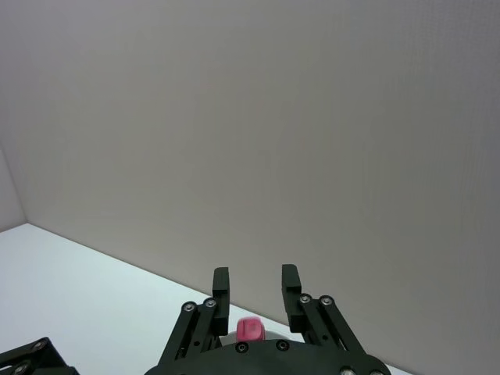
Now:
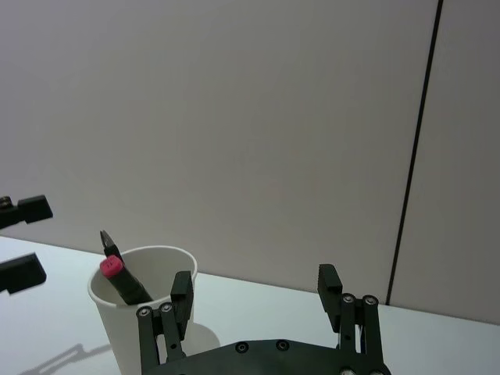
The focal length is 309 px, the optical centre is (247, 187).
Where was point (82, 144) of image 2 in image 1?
[179, 173]
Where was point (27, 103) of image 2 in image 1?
[129, 128]
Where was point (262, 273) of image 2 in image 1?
[385, 350]
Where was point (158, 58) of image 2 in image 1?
[268, 76]
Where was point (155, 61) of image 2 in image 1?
[264, 80]
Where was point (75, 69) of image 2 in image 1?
[175, 92]
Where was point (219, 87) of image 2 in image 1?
[349, 113]
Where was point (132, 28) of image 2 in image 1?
[239, 42]
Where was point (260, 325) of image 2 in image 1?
out of view
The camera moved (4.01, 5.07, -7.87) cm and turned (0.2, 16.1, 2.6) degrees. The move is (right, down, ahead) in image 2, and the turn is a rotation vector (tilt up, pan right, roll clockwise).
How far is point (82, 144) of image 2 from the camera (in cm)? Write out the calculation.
Same point in image 1: (179, 173)
Lens distortion: small
Corrected for the turn = (179, 173) rotated by (-0.2, -16.1, -2.6) degrees = (79, 178)
Parallax in y = 178 − 144 = 34 px
Pixels from centre = 178 − 187 = -9 px
Depth = (focal length × move down − pixels from centre × move ahead) ÷ parallax = (309 × 5.07 − (-9) × (-7.87)) ÷ 34 = (1566.63 − 70.83) ÷ 34 = 1495.8 ÷ 34 = 44.0 cm
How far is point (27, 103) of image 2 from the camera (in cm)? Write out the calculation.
Same point in image 1: (129, 128)
Lens distortion: small
Corrected for the turn = (129, 128) rotated by (-0.2, -16.1, -2.6) degrees = (11, 128)
Parallax in y = 128 − 103 = 25 px
Pixels from centre = 128 − 187 = -59 px
Depth = (focal length × move down − pixels from centre × move ahead) ÷ parallax = (309 × 5.07 − (-59) × (-7.87)) ÷ 25 = (1566.63 − 464.33) ÷ 25 = 1102.3 ÷ 25 = 44.1 cm
